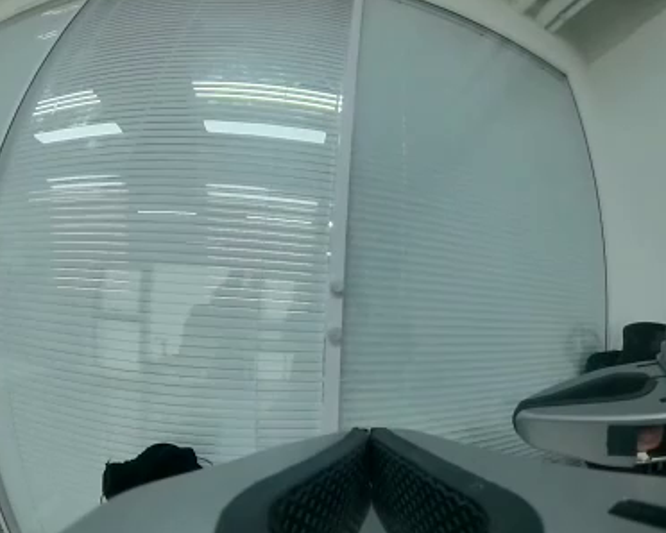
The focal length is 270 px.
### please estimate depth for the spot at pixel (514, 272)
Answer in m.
~0.703m

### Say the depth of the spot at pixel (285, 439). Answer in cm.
~53.1cm

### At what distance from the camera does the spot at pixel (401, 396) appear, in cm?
~58.8cm

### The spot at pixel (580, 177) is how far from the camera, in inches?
~33.6in

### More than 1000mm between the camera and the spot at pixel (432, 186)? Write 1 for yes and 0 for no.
0

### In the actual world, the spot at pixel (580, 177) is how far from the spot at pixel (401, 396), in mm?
~1146mm

